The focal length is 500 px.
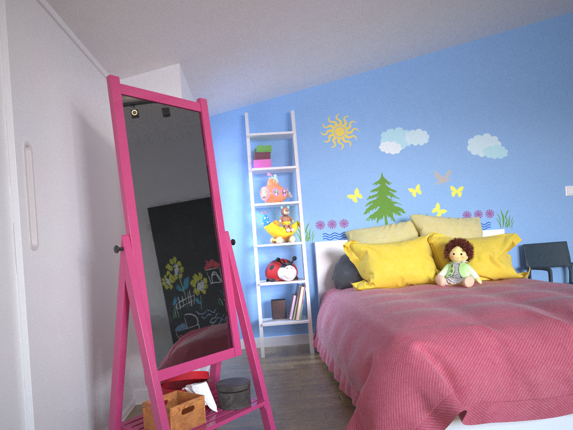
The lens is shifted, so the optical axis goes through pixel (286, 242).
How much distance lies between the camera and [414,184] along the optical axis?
13.3ft

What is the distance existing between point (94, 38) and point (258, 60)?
1.12 meters

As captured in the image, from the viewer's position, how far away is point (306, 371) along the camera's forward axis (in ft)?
10.3

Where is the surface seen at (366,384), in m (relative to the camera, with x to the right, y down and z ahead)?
(0.31, 0.56, 1.94)

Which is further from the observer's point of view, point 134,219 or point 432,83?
point 432,83

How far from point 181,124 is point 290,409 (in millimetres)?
1444

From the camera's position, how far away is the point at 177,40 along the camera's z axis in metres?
2.44

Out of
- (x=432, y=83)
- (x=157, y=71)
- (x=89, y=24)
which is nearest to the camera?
(x=89, y=24)

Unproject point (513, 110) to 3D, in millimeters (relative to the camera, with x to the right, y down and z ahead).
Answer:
(1884, -1090, 4104)

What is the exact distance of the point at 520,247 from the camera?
13.5 feet

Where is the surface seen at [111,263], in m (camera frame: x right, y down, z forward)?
(-0.86, 0.11, 2.45)

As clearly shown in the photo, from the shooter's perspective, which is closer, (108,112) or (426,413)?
(426,413)

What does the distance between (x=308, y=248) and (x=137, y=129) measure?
226 cm

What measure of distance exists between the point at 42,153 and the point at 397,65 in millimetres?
3123

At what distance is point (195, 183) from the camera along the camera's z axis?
82.5 inches

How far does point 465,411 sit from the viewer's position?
5.54ft

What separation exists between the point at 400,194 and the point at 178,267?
8.30ft

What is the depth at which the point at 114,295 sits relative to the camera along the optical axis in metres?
2.46

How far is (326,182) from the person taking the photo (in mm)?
3993

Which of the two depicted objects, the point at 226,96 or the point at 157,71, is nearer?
the point at 157,71

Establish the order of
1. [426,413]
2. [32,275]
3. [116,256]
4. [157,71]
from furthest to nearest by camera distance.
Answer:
[157,71], [116,256], [426,413], [32,275]

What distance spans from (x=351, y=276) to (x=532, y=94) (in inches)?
87.4

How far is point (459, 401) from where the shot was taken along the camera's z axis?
1.70m
